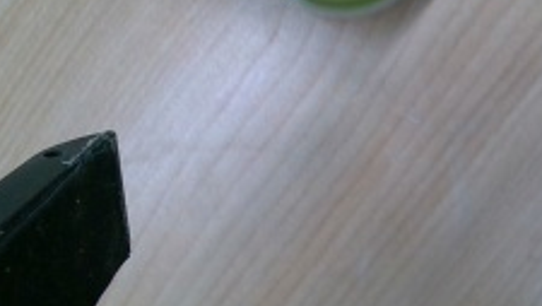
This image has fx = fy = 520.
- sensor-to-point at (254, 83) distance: 7 inches
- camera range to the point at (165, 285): 7 inches
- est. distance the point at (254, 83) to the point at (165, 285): 3 inches
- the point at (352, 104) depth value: 6 inches
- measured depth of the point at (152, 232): 7 inches
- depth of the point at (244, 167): 7 inches
